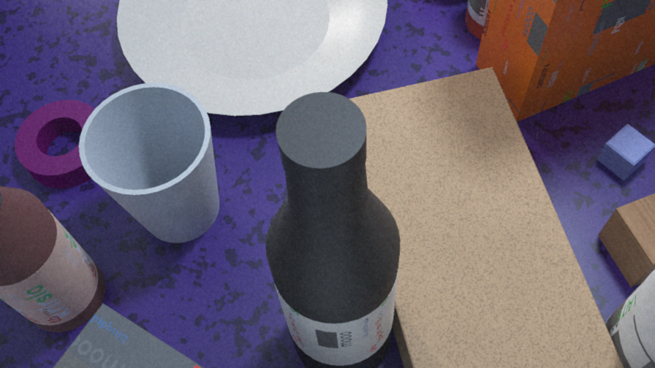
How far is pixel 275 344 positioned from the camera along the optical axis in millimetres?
437

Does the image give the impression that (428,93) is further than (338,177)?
Yes

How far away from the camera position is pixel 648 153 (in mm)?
467

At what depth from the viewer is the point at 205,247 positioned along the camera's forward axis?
0.470 meters

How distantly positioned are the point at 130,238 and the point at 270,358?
0.127 metres

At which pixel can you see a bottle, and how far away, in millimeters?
(332, 238), 275 millimeters

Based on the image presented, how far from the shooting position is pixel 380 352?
1.325 feet

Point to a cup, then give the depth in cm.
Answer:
[153,155], 47.0 cm

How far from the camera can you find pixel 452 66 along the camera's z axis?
531mm

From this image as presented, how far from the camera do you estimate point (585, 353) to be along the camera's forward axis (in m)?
0.382

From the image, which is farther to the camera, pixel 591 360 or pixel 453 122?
pixel 453 122

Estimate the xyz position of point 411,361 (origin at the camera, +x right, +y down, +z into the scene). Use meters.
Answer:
(0.045, 0.096, 0.386)

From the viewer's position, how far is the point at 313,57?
1.756ft

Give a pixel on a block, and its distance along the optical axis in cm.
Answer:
(626, 152), 46.4 cm

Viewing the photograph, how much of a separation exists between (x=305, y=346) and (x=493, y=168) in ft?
0.527

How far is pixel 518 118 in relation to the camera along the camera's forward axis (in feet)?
1.645

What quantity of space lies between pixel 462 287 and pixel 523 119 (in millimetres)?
159

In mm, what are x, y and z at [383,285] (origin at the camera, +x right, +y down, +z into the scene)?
(24, 43, 307)

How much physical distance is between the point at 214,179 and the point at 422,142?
5.22 inches

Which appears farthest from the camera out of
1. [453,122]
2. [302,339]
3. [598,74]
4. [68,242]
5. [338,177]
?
[598,74]
